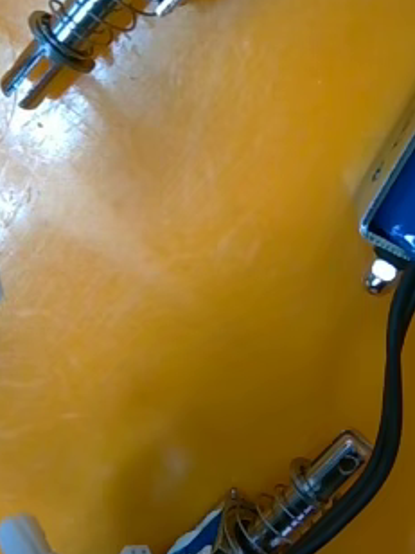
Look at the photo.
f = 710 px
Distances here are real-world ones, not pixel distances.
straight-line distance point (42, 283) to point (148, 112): 30 mm
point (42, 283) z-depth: 105 mm
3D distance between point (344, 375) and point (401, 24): 49 mm
